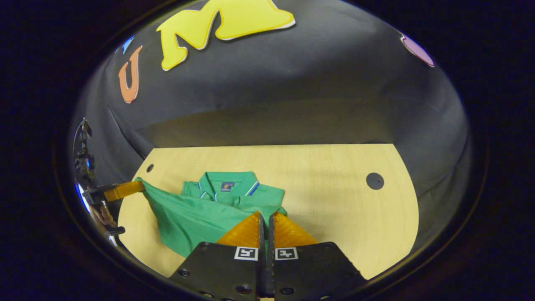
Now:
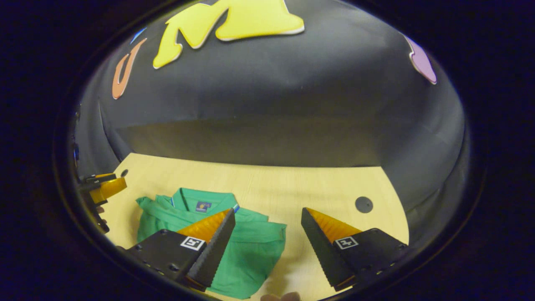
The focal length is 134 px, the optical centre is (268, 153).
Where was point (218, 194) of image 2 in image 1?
[240, 174]
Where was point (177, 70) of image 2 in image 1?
[187, 70]
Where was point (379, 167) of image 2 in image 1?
[391, 144]
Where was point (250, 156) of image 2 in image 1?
[267, 138]
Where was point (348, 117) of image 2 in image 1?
[351, 97]
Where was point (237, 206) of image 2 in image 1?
[257, 183]
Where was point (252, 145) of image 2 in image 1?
[267, 128]
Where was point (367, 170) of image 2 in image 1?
[378, 147]
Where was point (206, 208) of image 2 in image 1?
[230, 188]
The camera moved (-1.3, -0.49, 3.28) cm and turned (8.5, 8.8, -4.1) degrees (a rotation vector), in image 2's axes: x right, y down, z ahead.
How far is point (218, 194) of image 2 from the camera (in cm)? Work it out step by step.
Match in image 1: (240, 174)
Lens distortion: too large to triangulate
Depth ≈ 27.8 cm
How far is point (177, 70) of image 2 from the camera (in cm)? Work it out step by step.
Match in image 1: (187, 70)
Lens distortion: too large to triangulate
Depth ≈ 16.5 cm
